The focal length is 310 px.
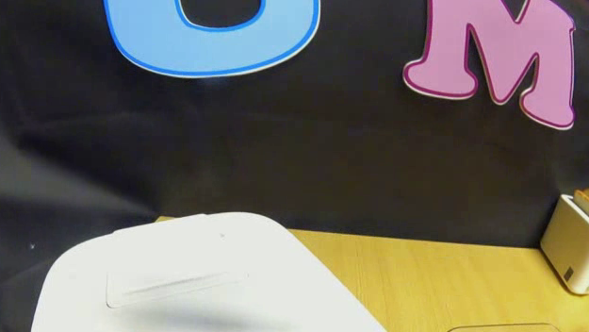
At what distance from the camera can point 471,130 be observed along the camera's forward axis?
1.387 feet

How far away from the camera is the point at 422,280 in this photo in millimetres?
472

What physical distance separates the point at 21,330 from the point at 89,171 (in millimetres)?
506

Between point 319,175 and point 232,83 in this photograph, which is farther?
point 319,175

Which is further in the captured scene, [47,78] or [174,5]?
[47,78]

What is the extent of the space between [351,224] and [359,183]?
0.105m

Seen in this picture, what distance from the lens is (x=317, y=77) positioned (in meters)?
0.399

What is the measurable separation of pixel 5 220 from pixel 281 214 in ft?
1.957

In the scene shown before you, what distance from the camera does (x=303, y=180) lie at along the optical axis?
19.80 inches

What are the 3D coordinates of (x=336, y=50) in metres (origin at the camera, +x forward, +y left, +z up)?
(0.376, -0.063, 0.175)

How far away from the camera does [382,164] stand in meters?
0.474

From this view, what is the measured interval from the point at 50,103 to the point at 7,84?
124 mm

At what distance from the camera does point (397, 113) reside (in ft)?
1.383

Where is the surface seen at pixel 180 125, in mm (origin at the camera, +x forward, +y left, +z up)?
(443, 171, 76)

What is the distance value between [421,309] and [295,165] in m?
0.332

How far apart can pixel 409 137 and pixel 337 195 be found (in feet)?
0.553

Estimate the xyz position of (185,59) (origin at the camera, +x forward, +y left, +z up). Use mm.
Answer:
(377, 138, 173)

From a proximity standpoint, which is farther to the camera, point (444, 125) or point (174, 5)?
point (444, 125)

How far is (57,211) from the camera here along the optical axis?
0.498 meters

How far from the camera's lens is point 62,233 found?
0.514 metres

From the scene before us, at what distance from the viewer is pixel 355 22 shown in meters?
0.352
